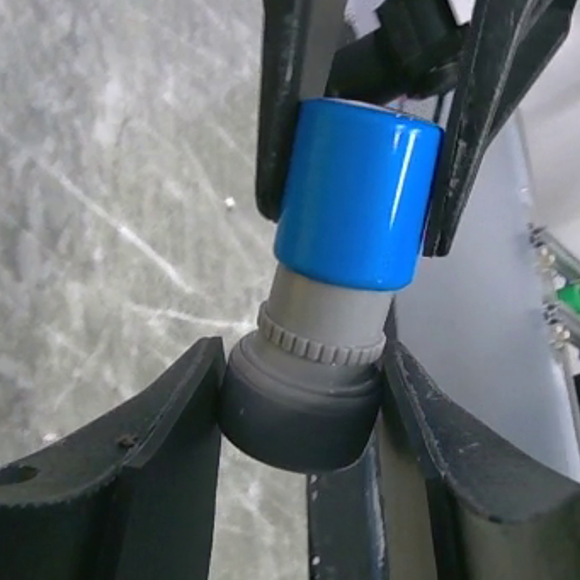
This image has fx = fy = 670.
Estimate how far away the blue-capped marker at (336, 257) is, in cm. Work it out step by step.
Physical size ≈ 6.7 cm
Opposite edges: (282, 466), (376, 107)
Apparent size = sqrt((376 - 282)^2 + (466 - 107)^2) = 371 px
Distance = focal length * physical size / apparent size = 670 * 6.7 / 371 = 12.1 cm
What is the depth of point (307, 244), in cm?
11.8
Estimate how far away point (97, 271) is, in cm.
35.7
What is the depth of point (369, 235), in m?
0.115
